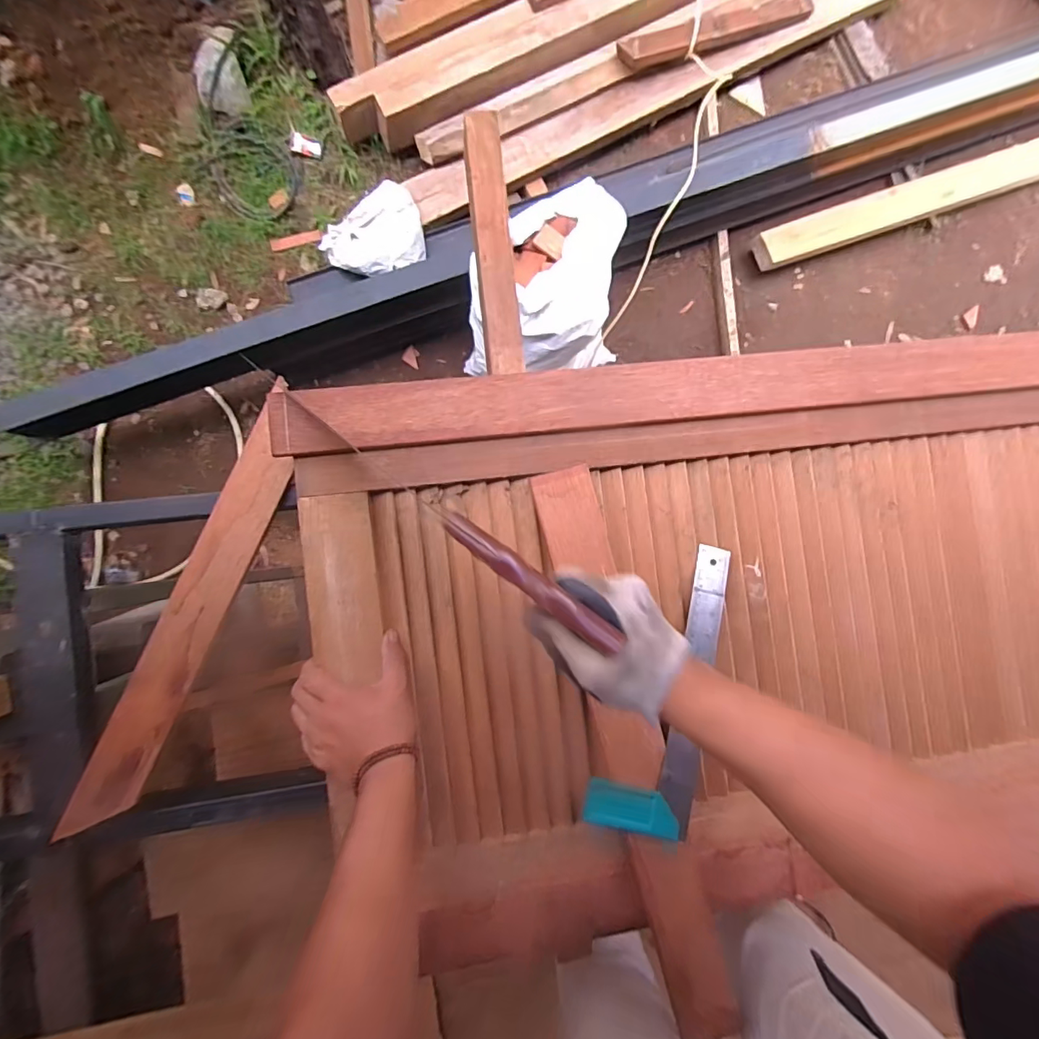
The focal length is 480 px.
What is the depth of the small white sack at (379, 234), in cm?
155.2
